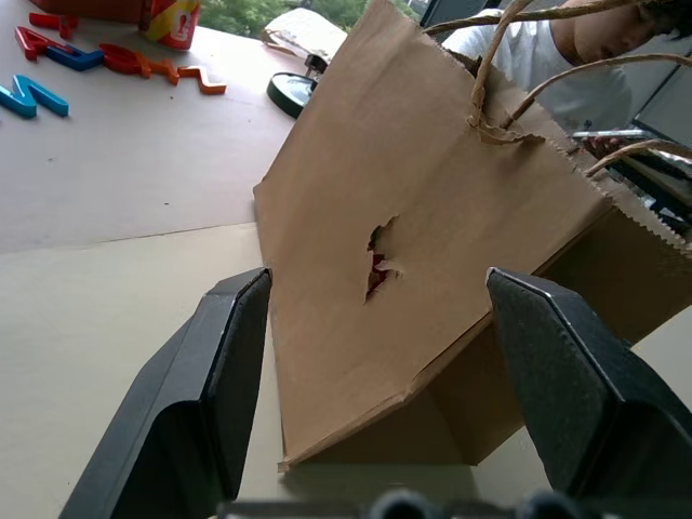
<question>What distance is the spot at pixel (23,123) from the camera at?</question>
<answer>27.0 cm</answer>
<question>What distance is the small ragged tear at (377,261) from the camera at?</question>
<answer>17.8 cm</answer>
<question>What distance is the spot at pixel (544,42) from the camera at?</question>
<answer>87.5 cm</answer>
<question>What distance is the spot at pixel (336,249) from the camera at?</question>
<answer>20.3 cm</answer>
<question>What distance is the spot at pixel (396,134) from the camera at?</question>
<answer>19.1 cm</answer>
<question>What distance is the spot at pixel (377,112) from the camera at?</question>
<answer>20.6 cm</answer>
